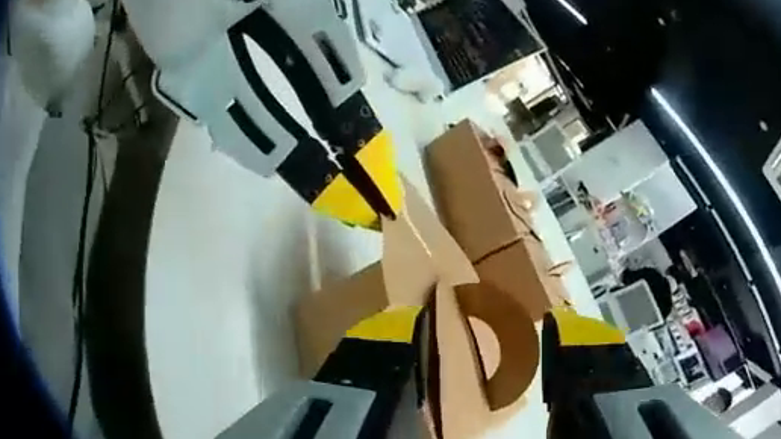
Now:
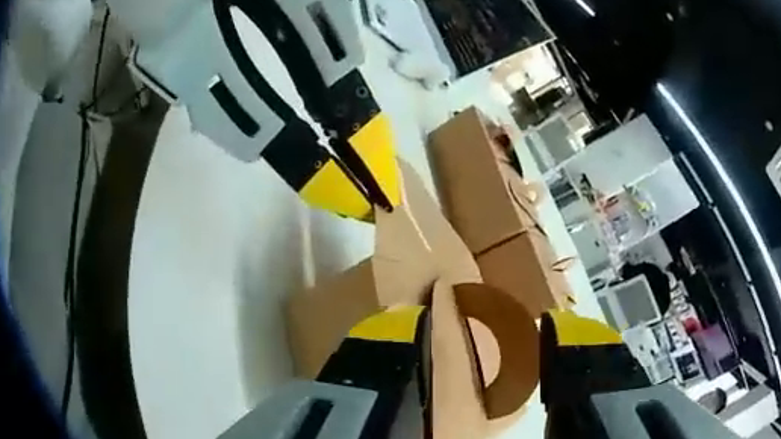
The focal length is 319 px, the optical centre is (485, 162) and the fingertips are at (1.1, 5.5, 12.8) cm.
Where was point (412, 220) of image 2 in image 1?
[412, 228]
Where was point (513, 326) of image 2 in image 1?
[513, 324]
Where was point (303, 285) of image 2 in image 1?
[310, 289]
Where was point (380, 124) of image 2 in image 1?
[383, 142]
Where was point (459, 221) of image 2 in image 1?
[456, 229]
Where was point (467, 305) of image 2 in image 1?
[468, 304]
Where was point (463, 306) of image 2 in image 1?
[465, 306]
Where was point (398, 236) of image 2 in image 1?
[401, 243]
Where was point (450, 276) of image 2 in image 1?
[449, 278]
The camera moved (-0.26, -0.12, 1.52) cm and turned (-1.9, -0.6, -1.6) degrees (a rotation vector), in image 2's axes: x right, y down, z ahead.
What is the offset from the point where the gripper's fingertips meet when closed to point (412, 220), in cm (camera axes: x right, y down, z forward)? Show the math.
Match in image 1: (412, 228)
Lens distortion: small
Corrected for the turn = (412, 228) rotated by (1.9, 0.6, 1.6) degrees = (414, 215)
Shift in y = 215 - 220 = -5 px, too small to triangulate
Estimated depth ≈ 16.4 cm
Right of the camera = (x - centre x) · depth / focal length = (412 - 485) · 16.4 / 319 = -3.8 cm
Down from the camera = (y - centre y) · depth / focal length = (220 - 162) · 16.4 / 319 = 3.0 cm
From the fingertips = (right, down, depth) - fingertips = (-3.8, 3.0, 16.4) - (1.1, 5.5, 12.8) = (-4.9, -2.5, 3.6) cm
Between the fingers? no
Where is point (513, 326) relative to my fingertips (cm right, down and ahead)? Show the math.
Match in image 1: (513, 324)
Lens distortion: too large to triangulate
Estimated depth ≈ 13.3 cm
Right of the camera ≈ 1.3 cm
Down from the camera ≈ 7.6 cm
From the fingertips = (right, down, depth) - fingertips = (1.3, 7.6, 13.3) - (1.1, 5.5, 12.8) = (0.2, 2.1, 0.5) cm
Between the fingers? no
